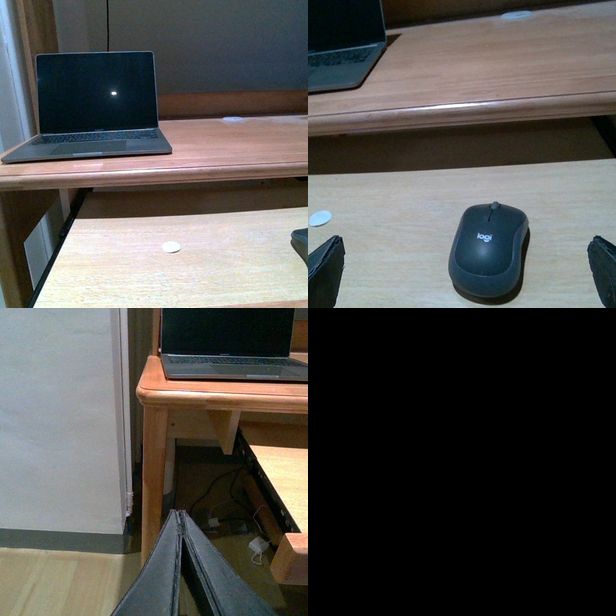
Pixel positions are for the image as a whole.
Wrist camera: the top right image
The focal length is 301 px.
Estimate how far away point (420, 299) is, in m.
0.24
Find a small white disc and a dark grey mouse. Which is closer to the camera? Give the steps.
Small white disc: pixel (319, 217), depth ≈ 33.0 cm
Dark grey mouse: pixel (489, 247), depth ≈ 22.3 cm
Comparison: 22.3 < 33.0
Closer to the camera: dark grey mouse
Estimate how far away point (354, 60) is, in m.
0.48
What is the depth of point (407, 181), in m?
0.35
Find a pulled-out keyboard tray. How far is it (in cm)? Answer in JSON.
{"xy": [386, 207], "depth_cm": 32.8}
